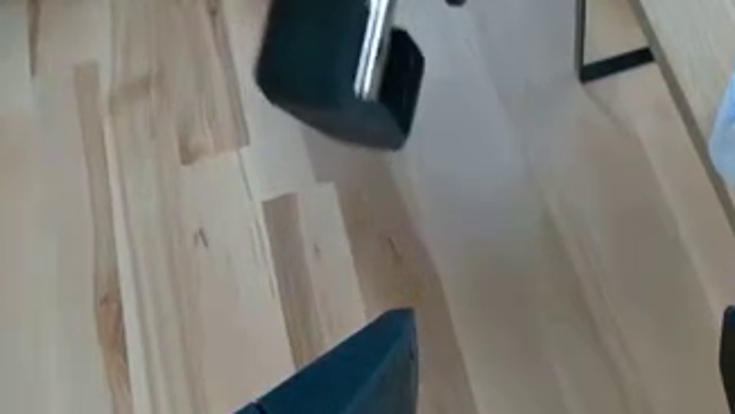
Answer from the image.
- Could you estimate how far the surface at (206, 186) is from the camera?
- 18.1 inches
- Is the distance from the camera to the surface at (353, 249) smaller than the distance from the camera to the surface at (170, 57)? True or false?
- true
- Between the surface at (182, 329) and the surface at (12, 53), which is further from where the shot was taken?
- the surface at (12, 53)
- Distance of the surface at (353, 249) relative to the surface at (170, 57)?
- 7.3 inches
- The surface at (16, 412) is how far from the camera?
- 17.1 inches
- distance from camera to the surface at (173, 335)?
- 16.9 inches
